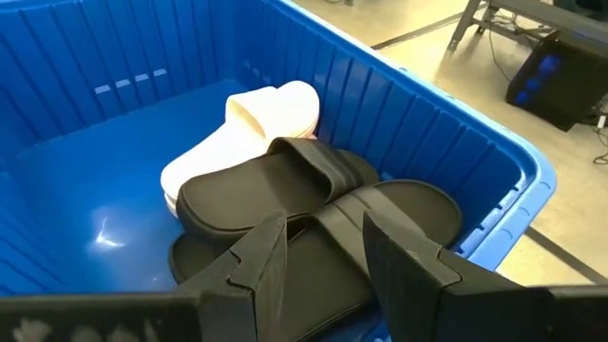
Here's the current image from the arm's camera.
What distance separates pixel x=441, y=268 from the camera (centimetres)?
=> 6.6 centimetres
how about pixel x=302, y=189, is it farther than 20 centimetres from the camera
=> Yep
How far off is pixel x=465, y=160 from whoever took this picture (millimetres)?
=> 331 millimetres
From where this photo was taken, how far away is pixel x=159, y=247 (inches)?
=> 16.1 inches
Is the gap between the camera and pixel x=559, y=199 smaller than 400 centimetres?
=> Yep
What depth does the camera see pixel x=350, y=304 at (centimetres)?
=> 27.0 centimetres
